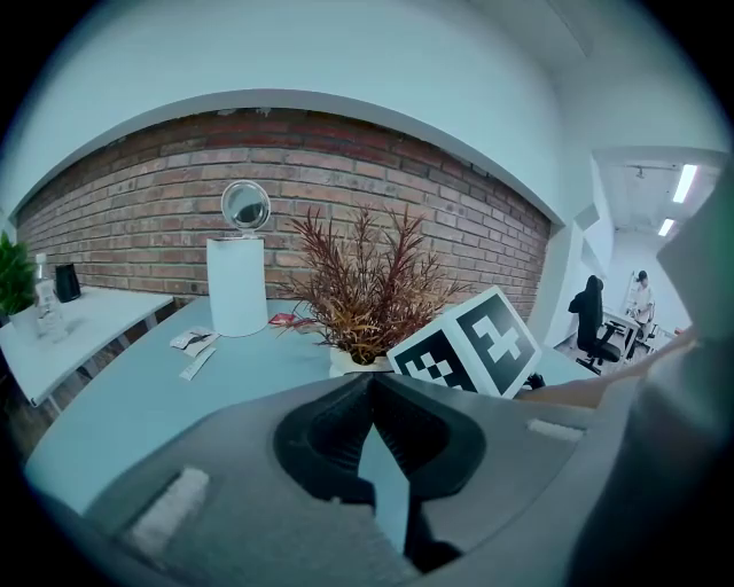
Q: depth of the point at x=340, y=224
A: 56.1 cm.
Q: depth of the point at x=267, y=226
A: 49.6 cm.
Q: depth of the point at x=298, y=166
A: 46.8 cm.
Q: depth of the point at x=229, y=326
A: 31.4 cm.
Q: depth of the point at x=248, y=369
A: 24.7 cm.
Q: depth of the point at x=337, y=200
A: 53.6 cm.
